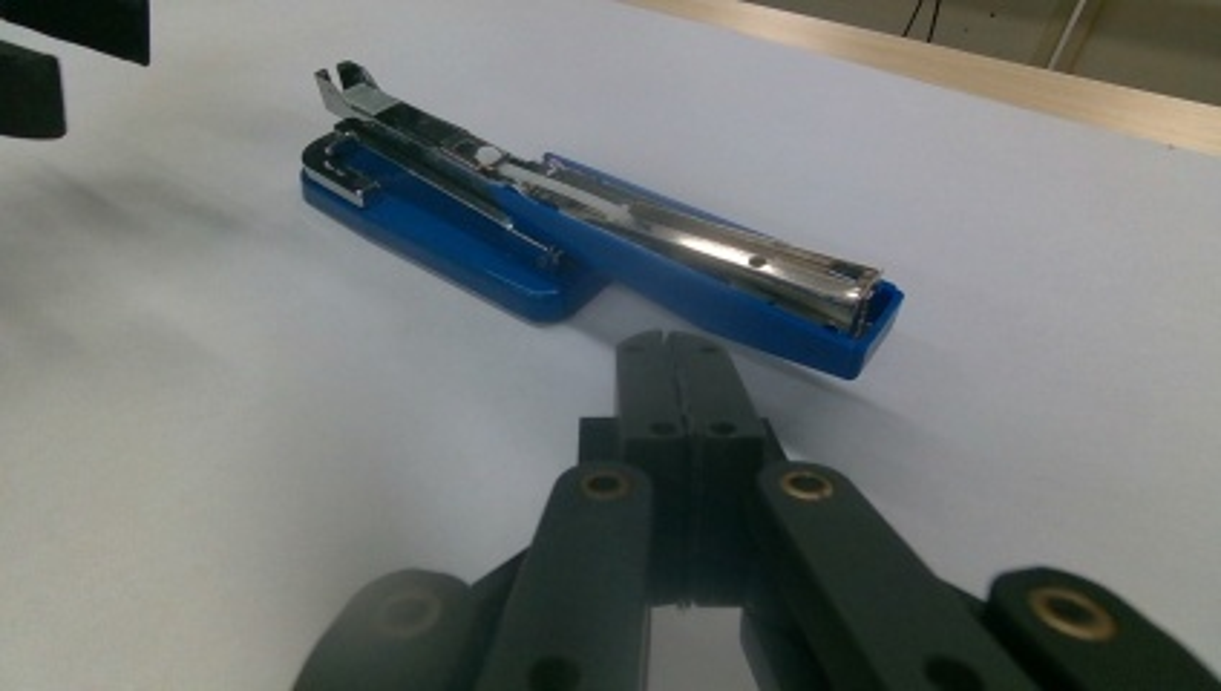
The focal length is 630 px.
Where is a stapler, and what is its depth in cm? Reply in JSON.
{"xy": [531, 228], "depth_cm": 18.4}
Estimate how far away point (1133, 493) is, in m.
0.142
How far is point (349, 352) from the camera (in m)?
0.183
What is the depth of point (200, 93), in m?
0.308
